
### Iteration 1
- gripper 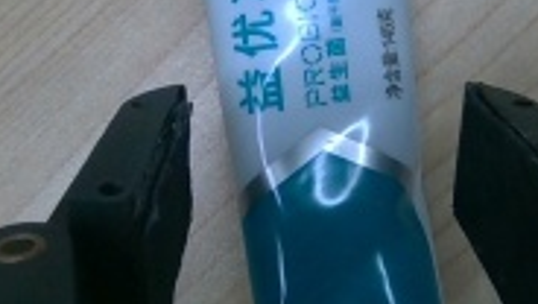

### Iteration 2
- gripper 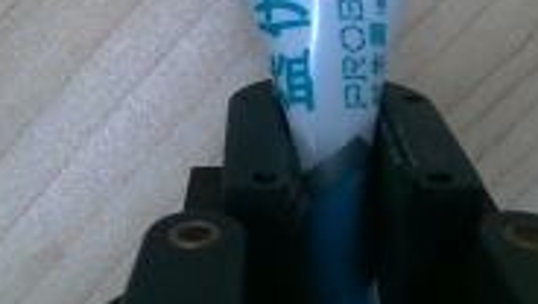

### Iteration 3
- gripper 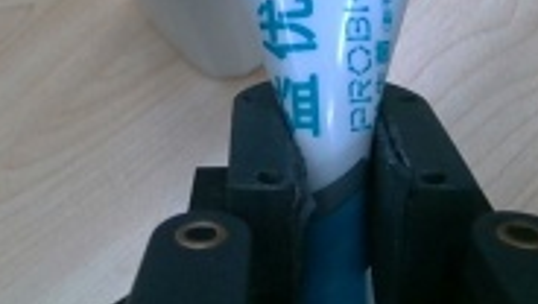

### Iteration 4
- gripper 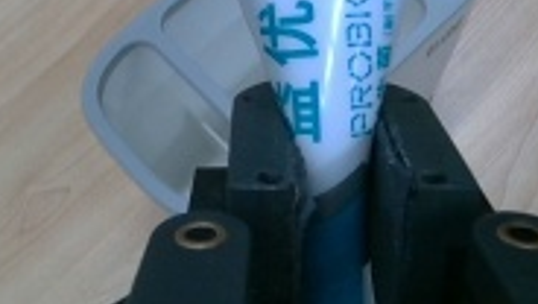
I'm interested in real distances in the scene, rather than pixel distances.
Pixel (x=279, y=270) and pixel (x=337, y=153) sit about 19 mm from each other.
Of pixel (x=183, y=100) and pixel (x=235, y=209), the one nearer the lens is pixel (x=235, y=209).
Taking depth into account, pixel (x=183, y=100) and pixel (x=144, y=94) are 15 mm apart.
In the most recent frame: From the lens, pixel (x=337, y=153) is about 90 mm away.
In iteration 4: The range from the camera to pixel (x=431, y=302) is 83 mm.
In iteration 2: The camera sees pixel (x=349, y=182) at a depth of 89 mm.
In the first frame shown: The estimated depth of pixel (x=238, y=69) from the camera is 114 mm.
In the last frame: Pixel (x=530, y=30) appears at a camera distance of 330 mm.
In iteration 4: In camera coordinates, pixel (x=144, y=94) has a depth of 229 mm.
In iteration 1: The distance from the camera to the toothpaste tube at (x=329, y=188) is 112 mm.
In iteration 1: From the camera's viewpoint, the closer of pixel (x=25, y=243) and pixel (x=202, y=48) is pixel (x=25, y=243).
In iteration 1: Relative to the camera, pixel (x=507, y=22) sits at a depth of 126 mm.
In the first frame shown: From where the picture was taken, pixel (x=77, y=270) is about 70 mm away.
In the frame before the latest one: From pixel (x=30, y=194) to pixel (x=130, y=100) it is 56 mm.
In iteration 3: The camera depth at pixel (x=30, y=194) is 263 mm.
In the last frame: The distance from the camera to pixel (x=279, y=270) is 81 mm.
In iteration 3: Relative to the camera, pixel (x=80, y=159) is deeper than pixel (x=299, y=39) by 178 mm.
